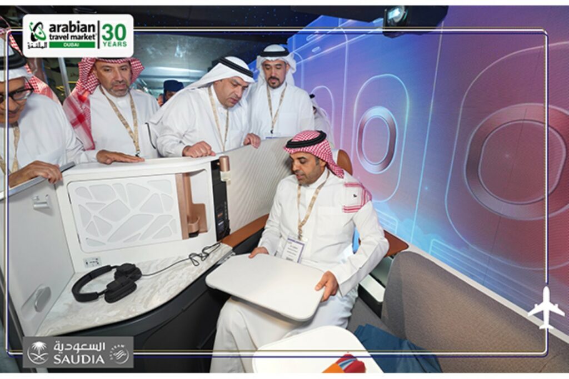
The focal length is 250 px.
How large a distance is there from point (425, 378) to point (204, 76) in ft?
6.09

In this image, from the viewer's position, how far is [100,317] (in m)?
0.79

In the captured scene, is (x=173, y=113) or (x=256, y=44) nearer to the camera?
(x=173, y=113)

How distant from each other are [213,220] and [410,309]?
97cm

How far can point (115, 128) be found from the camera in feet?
5.81

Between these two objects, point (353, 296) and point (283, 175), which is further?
point (283, 175)

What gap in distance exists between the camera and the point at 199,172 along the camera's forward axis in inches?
44.8

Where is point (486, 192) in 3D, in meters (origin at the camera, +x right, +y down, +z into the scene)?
(1.19, 0.02, 1.46)

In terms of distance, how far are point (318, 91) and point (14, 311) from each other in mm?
3248

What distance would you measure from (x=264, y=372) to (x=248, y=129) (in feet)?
5.61

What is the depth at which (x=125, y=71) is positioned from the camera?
166 centimetres

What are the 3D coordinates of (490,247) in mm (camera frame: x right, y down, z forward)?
(1216, 344, 1459)

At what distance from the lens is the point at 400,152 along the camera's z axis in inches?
81.4

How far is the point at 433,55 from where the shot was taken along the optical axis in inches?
69.1

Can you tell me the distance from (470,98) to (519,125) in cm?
38

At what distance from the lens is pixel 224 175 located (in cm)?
121

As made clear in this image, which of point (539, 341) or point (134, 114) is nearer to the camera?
point (539, 341)

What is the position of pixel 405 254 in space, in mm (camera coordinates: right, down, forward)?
(558, 302, 1139)

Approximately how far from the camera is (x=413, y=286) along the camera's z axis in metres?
1.06

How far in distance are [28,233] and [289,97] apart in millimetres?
1964

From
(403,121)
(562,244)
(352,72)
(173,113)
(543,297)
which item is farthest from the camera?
(352,72)

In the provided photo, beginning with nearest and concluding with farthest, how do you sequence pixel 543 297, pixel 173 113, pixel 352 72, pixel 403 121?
pixel 543 297, pixel 173 113, pixel 403 121, pixel 352 72

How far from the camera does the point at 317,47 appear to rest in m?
3.12
